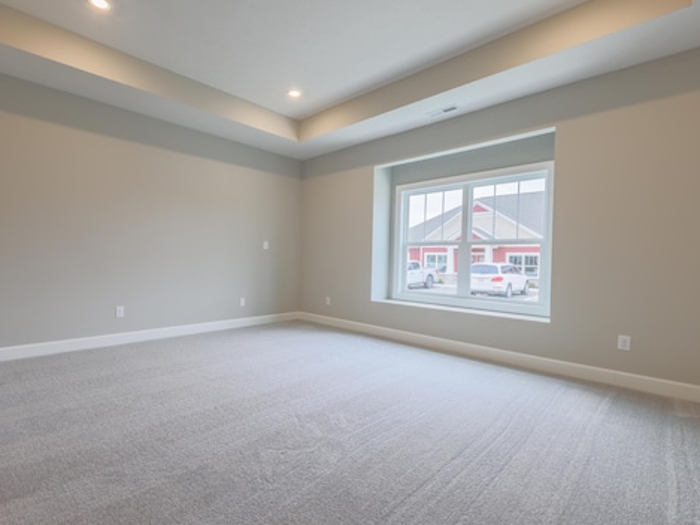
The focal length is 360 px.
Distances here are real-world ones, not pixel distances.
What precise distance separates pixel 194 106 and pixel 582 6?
3.58 metres

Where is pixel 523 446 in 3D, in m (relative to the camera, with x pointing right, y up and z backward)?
(0.98, -1.07, -2.17)

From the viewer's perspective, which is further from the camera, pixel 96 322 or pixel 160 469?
pixel 96 322

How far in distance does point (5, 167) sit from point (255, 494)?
3.76 metres

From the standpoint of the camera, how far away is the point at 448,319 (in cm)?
439

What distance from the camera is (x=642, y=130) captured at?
324 centimetres

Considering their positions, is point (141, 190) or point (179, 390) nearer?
point (179, 390)

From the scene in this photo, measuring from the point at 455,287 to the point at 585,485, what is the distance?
298 cm

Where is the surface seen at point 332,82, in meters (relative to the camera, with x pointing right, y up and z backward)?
(-0.23, 2.00, -3.98)

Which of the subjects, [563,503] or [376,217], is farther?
[376,217]

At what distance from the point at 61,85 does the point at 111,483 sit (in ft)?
12.3

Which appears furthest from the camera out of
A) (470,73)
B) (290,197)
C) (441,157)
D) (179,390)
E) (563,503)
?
(290,197)

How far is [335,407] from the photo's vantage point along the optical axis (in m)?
2.55

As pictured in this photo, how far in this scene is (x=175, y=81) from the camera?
3630mm

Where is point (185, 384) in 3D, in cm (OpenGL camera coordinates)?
(-137, -100, -282)

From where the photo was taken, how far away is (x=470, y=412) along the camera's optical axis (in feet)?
8.54

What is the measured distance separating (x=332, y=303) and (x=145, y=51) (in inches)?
155

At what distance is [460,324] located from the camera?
4296mm

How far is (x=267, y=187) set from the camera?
216 inches

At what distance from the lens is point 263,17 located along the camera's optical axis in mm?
2833

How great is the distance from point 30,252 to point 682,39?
19.1ft

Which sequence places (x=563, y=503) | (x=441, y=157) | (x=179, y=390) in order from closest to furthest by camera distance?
(x=563, y=503), (x=179, y=390), (x=441, y=157)

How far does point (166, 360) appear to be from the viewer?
339cm
